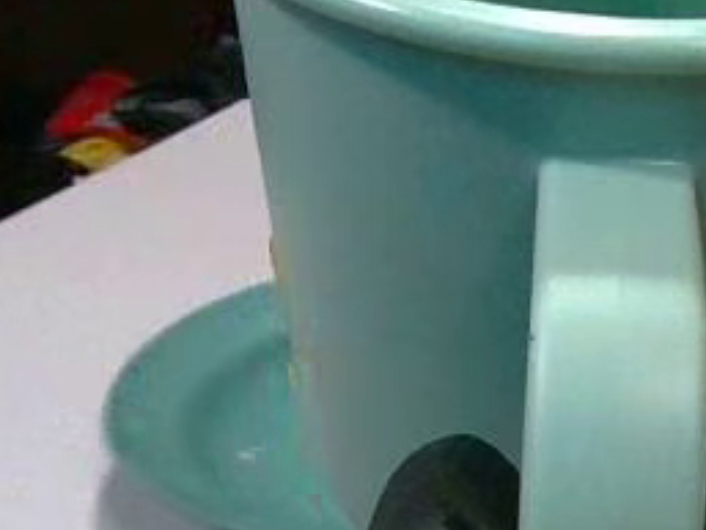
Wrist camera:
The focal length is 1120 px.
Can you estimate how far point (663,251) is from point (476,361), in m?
Close to 0.033 m.
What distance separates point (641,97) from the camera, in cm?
Approximately 8.2 cm.
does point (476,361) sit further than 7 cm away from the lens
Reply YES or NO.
YES.
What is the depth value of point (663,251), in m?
Depth: 0.077 m.
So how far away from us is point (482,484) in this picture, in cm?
7.8 cm.
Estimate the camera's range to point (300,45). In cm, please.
It's 10.1 cm away.
